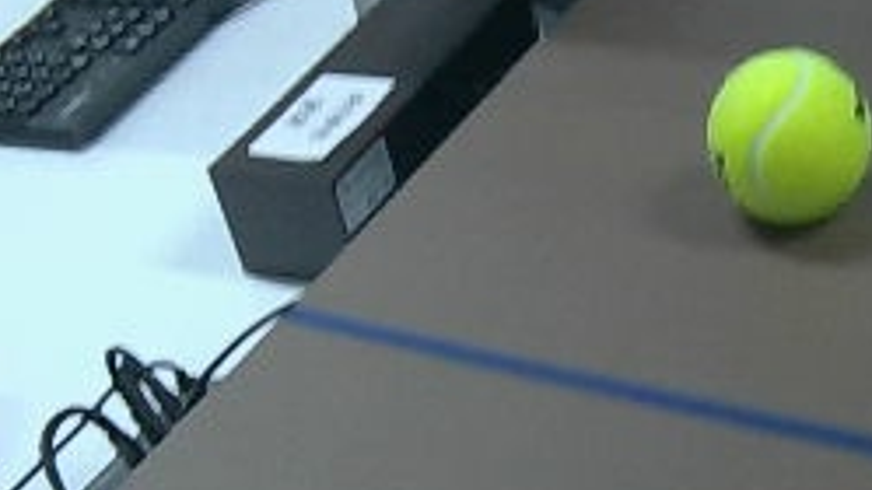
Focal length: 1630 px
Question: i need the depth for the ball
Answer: 64.4 cm.

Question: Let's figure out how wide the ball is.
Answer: 6.5 cm, roughly.

